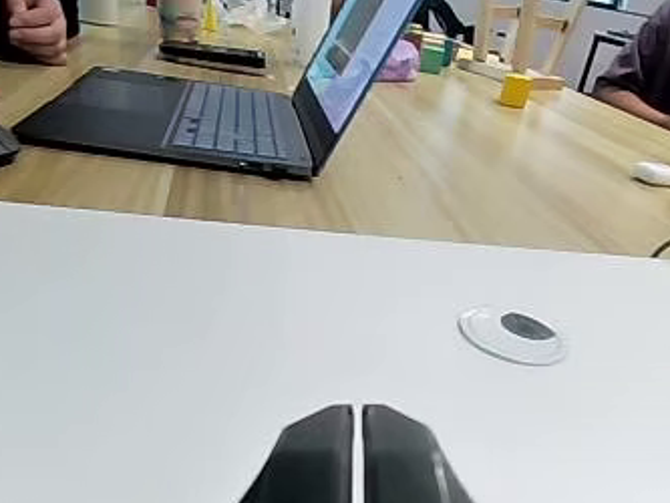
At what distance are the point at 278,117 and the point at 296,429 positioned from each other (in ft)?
1.912

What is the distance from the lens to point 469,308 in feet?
1.059

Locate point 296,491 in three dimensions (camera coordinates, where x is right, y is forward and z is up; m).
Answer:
(-0.004, 0.067, -0.028)

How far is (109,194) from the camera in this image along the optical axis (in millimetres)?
413

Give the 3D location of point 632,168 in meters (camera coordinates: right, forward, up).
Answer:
(0.341, 0.724, 0.092)

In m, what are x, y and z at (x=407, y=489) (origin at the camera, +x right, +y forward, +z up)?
(0.008, 0.067, -0.028)

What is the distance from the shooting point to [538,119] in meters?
0.883

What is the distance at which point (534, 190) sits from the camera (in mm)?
571

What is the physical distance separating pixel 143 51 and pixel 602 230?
634 millimetres

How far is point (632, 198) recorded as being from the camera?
0.603 metres

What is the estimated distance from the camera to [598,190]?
0.606 meters

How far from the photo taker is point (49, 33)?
0.708m

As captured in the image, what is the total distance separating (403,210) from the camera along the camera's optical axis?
0.471 meters

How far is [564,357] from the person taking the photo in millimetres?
295
